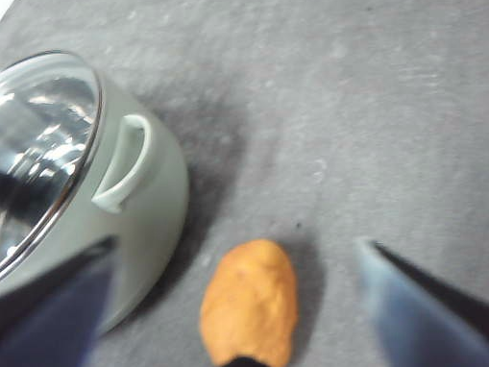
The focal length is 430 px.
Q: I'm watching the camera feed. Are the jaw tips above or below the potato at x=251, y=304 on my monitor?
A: above
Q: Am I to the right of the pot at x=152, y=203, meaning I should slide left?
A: yes
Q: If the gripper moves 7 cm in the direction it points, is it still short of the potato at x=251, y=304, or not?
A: yes
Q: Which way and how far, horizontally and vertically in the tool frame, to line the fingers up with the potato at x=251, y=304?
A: right: 0.9 cm, down: 11.5 cm
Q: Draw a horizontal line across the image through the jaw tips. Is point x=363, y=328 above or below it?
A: below
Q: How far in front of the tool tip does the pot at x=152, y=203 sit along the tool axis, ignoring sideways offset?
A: 19.4 cm
